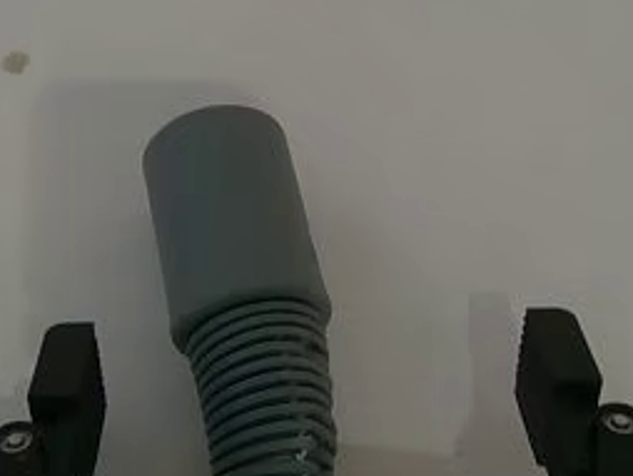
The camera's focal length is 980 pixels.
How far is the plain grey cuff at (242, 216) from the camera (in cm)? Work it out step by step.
Real size ~ 2.5 cm
Endpoints: (156, 235), (303, 204)
Size in the image = sqrt((303 - 156)**2 + (235 - 204)**2) = 150 px
Depth = focal length * real size / size in the image = 980 * 2.5 / 150 = 16.3 cm
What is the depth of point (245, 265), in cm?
15.0
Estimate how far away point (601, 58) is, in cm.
20.8
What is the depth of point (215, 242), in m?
0.153
